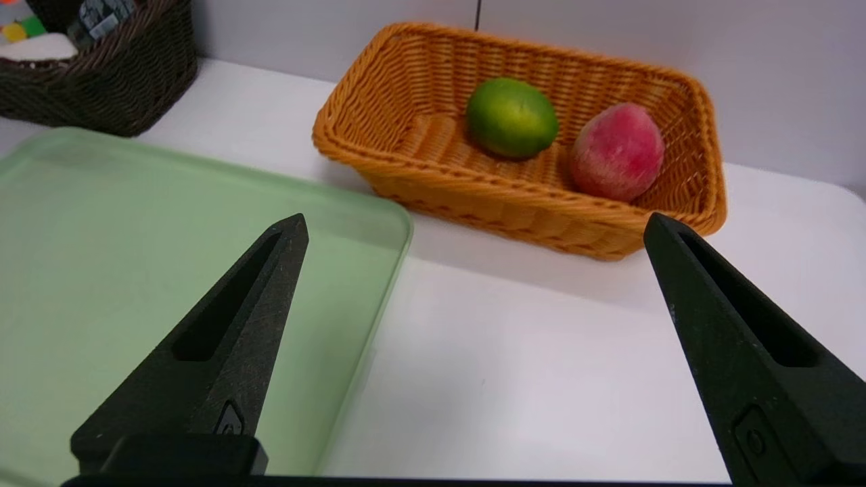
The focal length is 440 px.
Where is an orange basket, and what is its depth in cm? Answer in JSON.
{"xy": [389, 129], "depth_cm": 41.5}
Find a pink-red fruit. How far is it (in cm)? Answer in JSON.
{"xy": [618, 153], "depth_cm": 33.6}
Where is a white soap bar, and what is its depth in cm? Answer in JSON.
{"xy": [49, 46], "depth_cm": 44.7}
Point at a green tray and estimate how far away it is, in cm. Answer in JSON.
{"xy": [133, 217], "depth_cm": 36.9}
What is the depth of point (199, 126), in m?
0.448
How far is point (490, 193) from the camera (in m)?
0.288
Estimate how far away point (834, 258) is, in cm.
37.5
